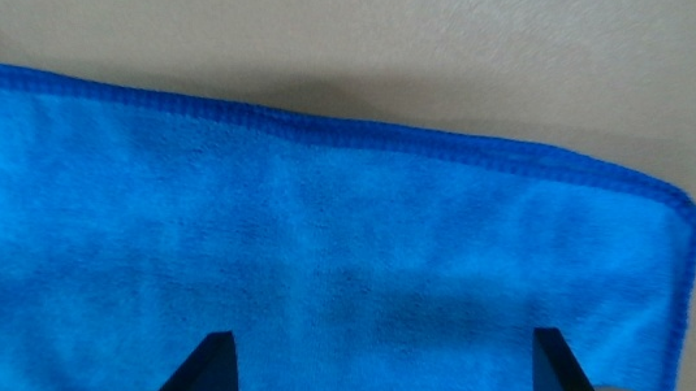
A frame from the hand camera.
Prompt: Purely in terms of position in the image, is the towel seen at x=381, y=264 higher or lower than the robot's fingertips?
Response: higher

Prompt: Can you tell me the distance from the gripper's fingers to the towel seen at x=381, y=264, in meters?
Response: 0.03

